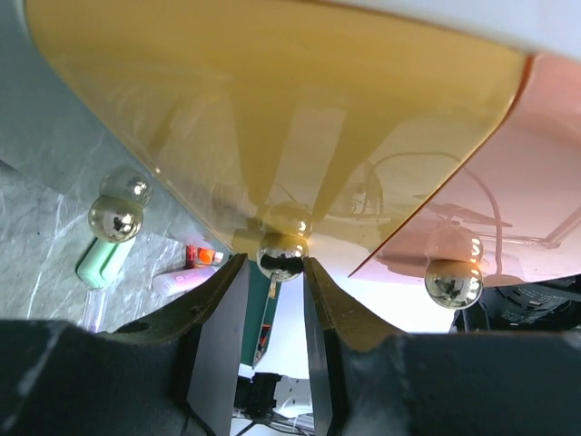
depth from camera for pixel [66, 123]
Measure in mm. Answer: 91 mm
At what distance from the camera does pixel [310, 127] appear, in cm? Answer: 7.1 cm
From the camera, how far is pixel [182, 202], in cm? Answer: 12.9 cm
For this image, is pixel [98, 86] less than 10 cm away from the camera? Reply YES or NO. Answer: YES
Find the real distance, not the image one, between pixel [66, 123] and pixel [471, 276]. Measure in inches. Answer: 5.8 in
